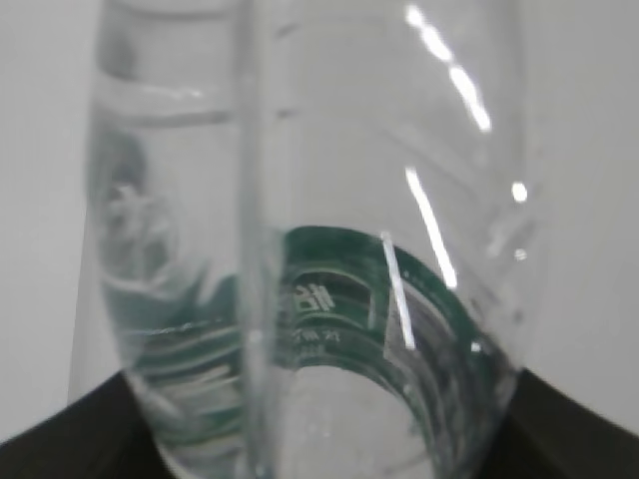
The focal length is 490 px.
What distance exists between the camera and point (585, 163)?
1.234 feet

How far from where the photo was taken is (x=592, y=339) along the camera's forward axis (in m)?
0.358

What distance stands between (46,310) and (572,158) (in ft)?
1.335

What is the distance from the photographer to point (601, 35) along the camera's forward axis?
0.384 m

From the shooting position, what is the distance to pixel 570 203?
1.231ft

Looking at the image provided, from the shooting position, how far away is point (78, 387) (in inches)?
15.21

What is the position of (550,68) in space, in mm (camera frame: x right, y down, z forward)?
(181, -121, 390)

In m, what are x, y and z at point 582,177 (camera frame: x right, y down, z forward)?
(0.198, -0.034, 0.375)

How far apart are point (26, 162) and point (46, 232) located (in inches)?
2.12

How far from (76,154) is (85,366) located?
0.557 feet

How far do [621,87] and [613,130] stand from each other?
34 millimetres

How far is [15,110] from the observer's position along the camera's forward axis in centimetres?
31.6

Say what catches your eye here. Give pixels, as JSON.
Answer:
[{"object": "bottle", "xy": [300, 249]}]

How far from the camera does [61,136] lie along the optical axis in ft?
1.227

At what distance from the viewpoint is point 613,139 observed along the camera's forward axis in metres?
0.374
